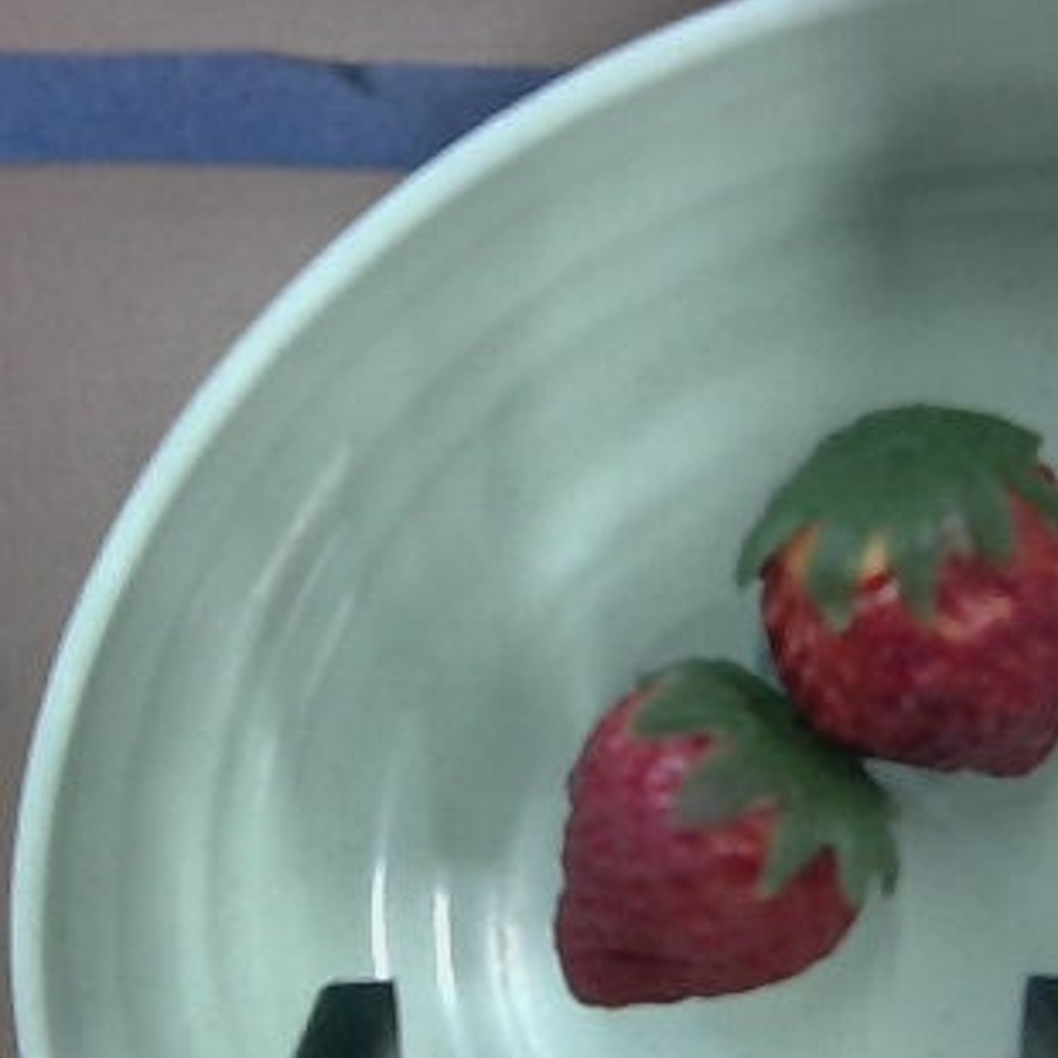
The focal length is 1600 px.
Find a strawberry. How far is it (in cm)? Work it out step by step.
Pixel: (728, 837)
Opposite edges: (690, 660), (740, 987)
Size in the image = sqrt((740 - 690)**2 + (987 - 660)**2) = 331 px
True size ~ 3.1 cm
Depth = focal length * true size / size in the image = 1600 * 3.1 / 331 = 15.0 cm
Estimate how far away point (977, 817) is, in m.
0.164
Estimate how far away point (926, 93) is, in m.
0.131
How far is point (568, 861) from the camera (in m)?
0.151
